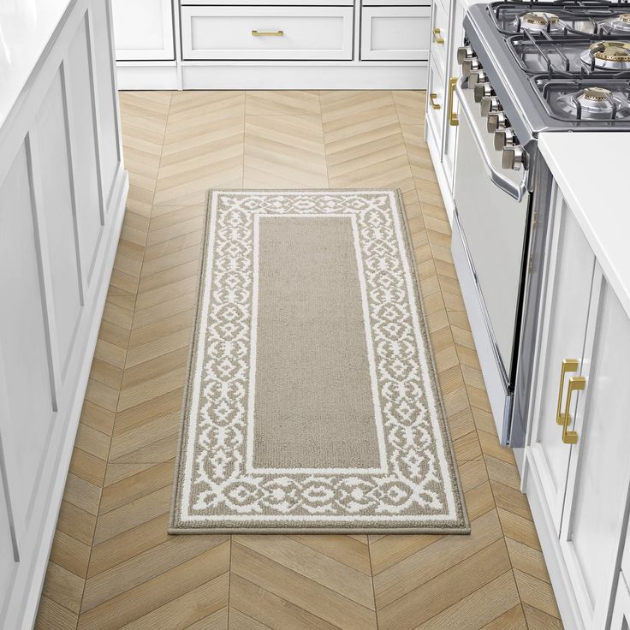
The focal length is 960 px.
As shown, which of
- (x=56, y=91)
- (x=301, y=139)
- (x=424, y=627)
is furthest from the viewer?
(x=301, y=139)

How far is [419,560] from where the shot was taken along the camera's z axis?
7.03ft

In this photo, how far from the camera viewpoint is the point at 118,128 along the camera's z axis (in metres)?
3.55

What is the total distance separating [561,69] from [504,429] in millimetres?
898

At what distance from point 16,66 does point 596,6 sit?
1643 millimetres

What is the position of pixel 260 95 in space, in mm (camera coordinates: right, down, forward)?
(-268, -1081, 4734)

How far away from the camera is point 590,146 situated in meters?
1.93

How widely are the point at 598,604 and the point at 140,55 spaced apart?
3.73 metres

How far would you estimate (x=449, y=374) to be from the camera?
109 inches

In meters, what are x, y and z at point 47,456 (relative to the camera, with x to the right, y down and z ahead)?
(-0.60, 0.32, 2.16)

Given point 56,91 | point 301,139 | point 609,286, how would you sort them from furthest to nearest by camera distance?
point 301,139
point 56,91
point 609,286

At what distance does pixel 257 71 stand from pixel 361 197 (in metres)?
1.36

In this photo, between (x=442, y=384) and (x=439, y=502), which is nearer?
(x=439, y=502)

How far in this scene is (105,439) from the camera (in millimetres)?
2520

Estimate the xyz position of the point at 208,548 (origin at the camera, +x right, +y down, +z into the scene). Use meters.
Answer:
(-0.24, 0.53, 2.17)

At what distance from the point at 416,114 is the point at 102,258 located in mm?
2011

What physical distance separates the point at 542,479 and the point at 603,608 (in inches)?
19.1

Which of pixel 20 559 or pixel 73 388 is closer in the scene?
pixel 20 559

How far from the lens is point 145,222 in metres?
3.57

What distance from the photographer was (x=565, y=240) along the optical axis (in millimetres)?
1944

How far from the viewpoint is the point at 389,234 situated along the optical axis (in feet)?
11.4

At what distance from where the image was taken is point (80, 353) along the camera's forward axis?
2.62 meters

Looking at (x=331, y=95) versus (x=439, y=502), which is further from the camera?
(x=331, y=95)
